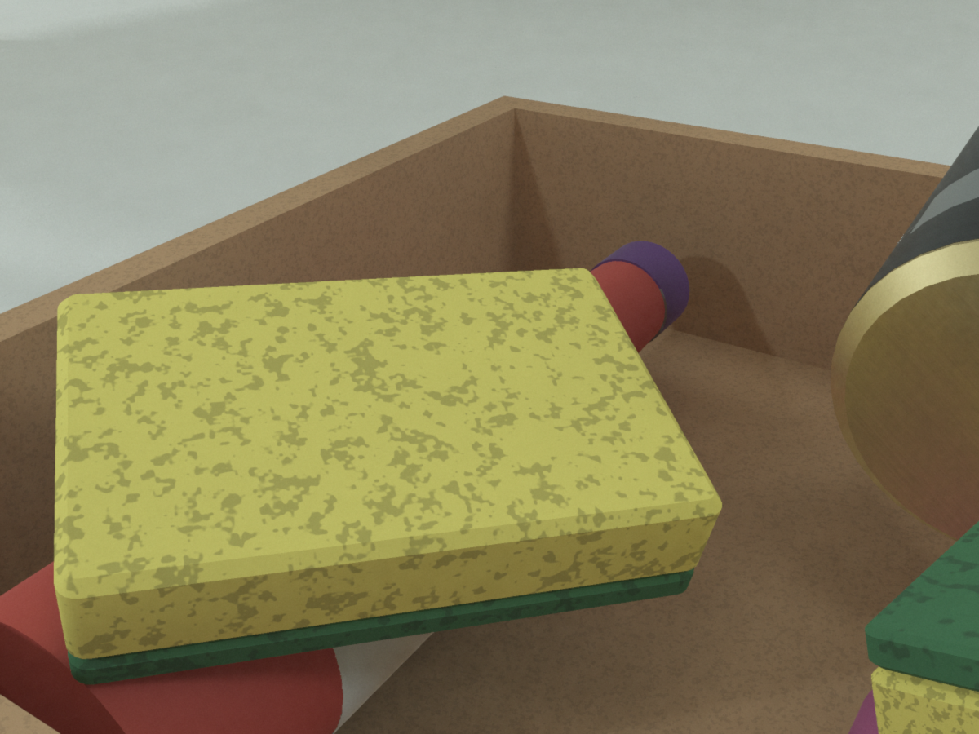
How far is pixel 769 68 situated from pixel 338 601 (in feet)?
2.126

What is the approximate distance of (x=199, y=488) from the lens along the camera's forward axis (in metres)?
0.168

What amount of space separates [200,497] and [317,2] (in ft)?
2.888

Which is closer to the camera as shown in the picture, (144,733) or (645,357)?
(144,733)

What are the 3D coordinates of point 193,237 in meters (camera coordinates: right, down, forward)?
(-0.079, -0.034, 0.286)

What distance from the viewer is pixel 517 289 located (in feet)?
0.719

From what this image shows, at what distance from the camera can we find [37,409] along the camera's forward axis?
0.815 ft

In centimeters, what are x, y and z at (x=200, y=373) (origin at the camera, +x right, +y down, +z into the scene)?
(-5.0, 0.1, 18.7)

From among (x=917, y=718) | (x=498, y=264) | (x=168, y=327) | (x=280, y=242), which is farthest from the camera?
(x=498, y=264)

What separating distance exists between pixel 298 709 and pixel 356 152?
43.5cm

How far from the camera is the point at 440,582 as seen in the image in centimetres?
17.3

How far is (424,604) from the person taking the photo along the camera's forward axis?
0.176 m

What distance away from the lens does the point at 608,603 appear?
0.192m

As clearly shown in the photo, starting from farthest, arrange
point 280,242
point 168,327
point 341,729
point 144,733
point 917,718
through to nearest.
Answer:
point 280,242, point 341,729, point 168,327, point 144,733, point 917,718

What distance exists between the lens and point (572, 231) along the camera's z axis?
39.7 centimetres

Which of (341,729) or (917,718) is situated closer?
(917,718)

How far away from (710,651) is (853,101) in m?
0.499

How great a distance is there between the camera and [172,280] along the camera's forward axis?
0.895ft

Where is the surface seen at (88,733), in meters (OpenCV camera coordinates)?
(-0.065, 0.060, 0.175)

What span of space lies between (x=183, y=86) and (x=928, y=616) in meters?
0.673

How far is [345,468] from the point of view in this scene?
17.5 cm

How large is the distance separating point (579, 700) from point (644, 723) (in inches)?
0.59

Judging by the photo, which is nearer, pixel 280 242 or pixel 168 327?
pixel 168 327
